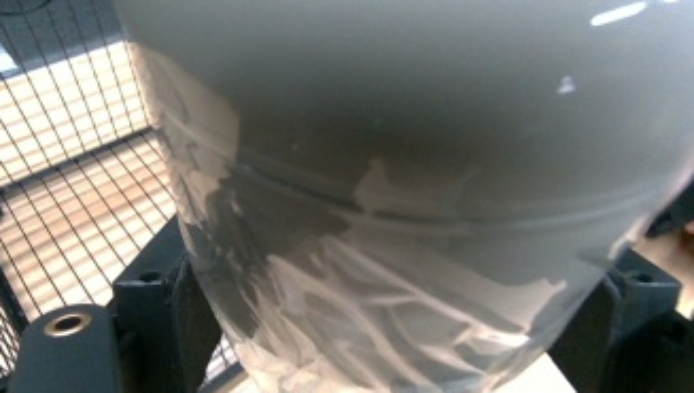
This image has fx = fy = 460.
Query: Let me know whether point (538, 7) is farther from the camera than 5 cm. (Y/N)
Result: N
